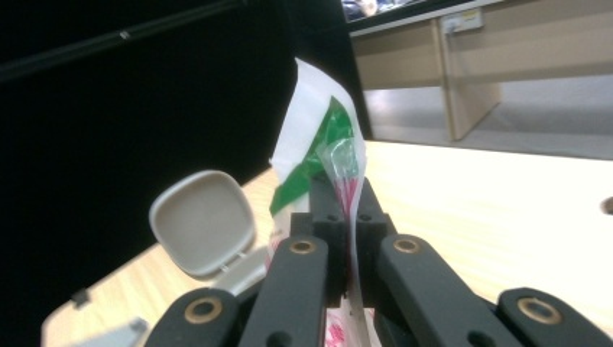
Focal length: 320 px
Let me know the depth of point column 211, row 143. No need to be exact. Tell me briefly.
The depth is 4 ft.

Work out how much farther point column 375, row 127 lies from the camera than point column 260, row 42 does. No need to be exact. Tell me briefly.
Looks like 3 ft.

Distance between point column 419, row 23 and point column 211, row 143 please
No need to be exact. Tell me briefly.
Just about 4 ft.

Point column 587, row 107 — depth? No need to be exact. Tell me briefly.
I'd say 5 ft.

